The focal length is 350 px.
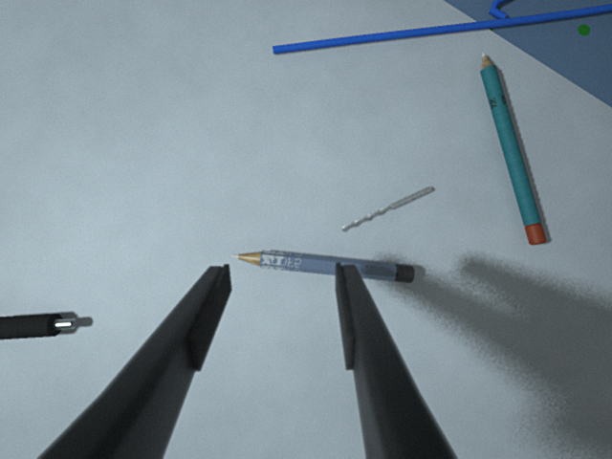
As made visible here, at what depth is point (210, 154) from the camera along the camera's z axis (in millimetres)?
207

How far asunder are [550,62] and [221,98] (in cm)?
20.0

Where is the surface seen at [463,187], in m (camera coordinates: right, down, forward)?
(0.092, -0.024, 0.203)

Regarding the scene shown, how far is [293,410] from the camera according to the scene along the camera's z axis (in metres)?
0.192

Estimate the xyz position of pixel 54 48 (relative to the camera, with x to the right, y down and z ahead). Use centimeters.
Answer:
(-15.5, -11.2, 21.5)

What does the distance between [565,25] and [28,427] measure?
1.281 ft

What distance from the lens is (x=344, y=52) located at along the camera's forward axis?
0.698 ft

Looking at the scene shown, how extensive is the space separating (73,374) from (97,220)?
0.286 feet

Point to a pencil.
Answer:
(328, 265)

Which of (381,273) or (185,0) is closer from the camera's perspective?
(381,273)

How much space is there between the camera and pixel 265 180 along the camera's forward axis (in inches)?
8.07

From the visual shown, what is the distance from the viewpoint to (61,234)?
0.667 ft

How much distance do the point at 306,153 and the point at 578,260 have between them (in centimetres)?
16.7

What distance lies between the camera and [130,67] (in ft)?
0.700

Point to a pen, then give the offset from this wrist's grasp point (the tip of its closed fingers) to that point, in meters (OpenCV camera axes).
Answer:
(512, 153), offset (0.125, -0.060, 0.072)

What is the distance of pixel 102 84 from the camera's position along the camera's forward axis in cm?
21.2

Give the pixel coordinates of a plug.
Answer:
(33, 326)

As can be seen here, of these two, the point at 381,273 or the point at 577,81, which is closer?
the point at 381,273

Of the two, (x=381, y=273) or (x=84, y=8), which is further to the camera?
(x=84, y=8)

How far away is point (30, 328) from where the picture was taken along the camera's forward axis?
18.6 cm
